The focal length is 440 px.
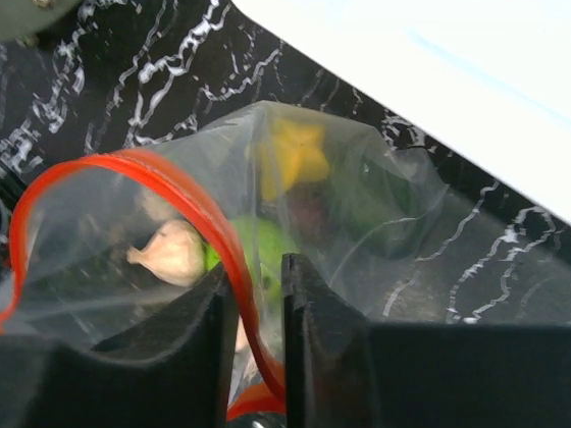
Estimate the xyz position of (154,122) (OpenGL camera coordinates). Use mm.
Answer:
(-126, 88, -425)

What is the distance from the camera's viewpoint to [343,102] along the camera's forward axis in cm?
35.3

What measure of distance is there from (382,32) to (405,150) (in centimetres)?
9.3

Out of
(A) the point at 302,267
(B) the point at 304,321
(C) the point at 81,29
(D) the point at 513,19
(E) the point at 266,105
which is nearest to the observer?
(B) the point at 304,321

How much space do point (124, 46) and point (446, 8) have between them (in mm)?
300

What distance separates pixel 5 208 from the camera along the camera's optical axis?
19.45 inches

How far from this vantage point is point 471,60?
31.5cm

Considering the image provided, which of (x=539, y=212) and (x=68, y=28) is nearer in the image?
(x=539, y=212)

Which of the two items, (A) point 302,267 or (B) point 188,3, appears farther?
(B) point 188,3

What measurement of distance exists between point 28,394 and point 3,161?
577 mm

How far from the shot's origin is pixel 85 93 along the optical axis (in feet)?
1.50

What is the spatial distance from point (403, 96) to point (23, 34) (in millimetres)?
410

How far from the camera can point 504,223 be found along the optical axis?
313 millimetres

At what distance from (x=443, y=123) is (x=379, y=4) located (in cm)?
19.0

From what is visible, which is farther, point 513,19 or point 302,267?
point 513,19

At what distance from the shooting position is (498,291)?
317mm

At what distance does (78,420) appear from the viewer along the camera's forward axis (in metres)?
0.04

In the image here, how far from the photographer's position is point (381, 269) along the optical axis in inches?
13.71

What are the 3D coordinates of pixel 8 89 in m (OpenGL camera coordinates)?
(-0.317, 0.143, -0.501)

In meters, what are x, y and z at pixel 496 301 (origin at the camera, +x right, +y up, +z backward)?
(0.152, -0.063, -0.318)

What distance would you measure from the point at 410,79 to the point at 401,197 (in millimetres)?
156

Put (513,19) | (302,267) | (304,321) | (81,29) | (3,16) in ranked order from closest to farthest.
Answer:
(304,321)
(302,267)
(513,19)
(3,16)
(81,29)

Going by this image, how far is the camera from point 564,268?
0.30 metres
